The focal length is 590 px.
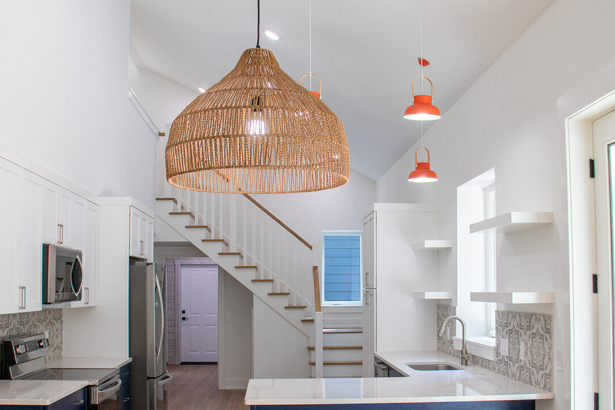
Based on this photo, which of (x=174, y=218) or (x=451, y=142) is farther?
(x=174, y=218)

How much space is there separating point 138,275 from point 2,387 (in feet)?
5.89

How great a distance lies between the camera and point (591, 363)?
298 centimetres

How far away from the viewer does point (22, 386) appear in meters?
3.49

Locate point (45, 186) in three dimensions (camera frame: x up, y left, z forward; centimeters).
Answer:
(11, 169, 384)

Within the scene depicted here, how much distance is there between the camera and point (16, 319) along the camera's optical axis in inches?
161

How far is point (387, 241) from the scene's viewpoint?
18.5 ft

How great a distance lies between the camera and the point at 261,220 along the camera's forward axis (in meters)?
7.79

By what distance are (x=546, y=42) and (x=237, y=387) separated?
6.51 meters

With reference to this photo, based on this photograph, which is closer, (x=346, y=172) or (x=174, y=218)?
(x=346, y=172)

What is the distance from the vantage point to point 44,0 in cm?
405

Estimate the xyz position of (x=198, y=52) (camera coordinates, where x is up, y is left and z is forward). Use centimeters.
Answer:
(181, 130, 720)

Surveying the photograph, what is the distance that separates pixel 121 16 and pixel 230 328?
14.6 feet

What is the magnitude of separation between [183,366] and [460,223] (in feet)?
24.5

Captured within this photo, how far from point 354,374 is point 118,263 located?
11.0 feet

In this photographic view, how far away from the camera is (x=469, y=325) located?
4888mm

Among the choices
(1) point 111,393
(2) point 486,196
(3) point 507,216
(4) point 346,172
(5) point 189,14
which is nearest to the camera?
(4) point 346,172

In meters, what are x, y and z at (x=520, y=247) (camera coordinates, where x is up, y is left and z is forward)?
(-0.27, -1.37, 3.75)

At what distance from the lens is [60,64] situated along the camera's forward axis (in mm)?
4344

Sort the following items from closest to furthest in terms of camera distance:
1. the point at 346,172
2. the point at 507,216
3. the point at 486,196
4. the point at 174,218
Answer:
1. the point at 346,172
2. the point at 507,216
3. the point at 486,196
4. the point at 174,218

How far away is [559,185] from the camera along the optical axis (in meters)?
3.19

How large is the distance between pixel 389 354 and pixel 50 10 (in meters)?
3.84

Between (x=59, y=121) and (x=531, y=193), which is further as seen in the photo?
(x=59, y=121)
